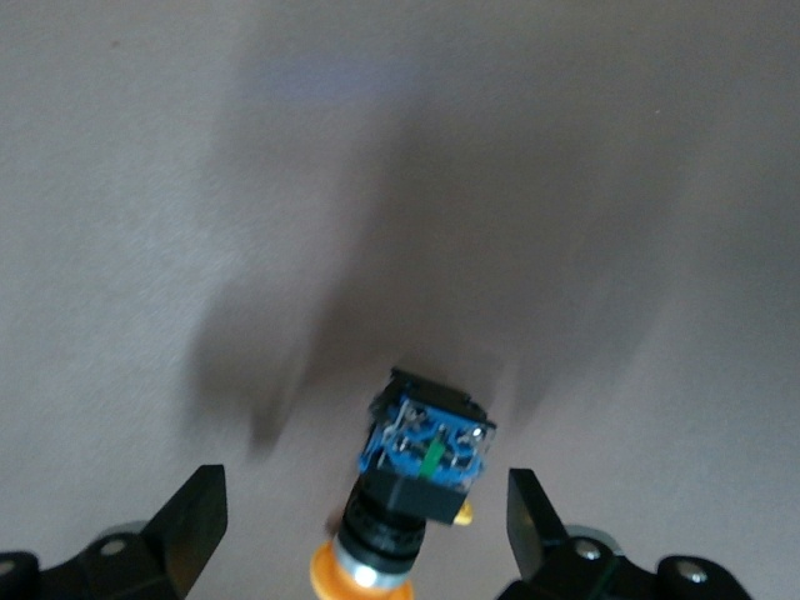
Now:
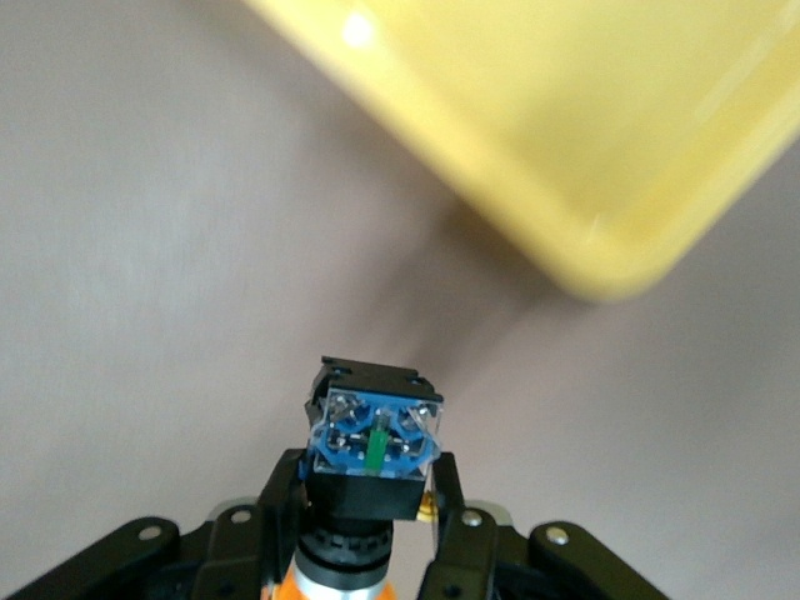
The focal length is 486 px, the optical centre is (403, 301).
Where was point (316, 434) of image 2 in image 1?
moved
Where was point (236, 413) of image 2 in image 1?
[176, 260]
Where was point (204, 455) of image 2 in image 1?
[149, 346]
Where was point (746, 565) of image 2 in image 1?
out of view
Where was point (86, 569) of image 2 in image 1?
on the gripper
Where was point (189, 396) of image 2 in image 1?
[92, 251]
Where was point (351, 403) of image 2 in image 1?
moved
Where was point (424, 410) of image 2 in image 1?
moved
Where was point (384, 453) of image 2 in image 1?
moved
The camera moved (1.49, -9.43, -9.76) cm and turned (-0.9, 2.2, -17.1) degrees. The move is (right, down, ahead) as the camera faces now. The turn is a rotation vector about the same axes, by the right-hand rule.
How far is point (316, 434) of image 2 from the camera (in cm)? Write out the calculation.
In image 1: it moved, so can't triangulate
Estimated depth ≈ 13.6 cm
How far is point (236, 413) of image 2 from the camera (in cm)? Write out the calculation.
In image 1: (176, 260)
Lens distortion: small
Without the rotation = (176, 260) rotated by (0.9, -2.2, 17.1) degrees = (176, 182)
Disparity in y = 182 - 413 = -231 px
Pixels from centre = 182 - 301 = -119 px
Depth = (focal length * move down - pixels from centre * move ahead) / disparity = (486 * (-9.43) - (-119) * (-9.76)) / (-231) = (-4582.98 - 1161.44) / (-231) = -5744.42 / (-231) = 24.9 cm
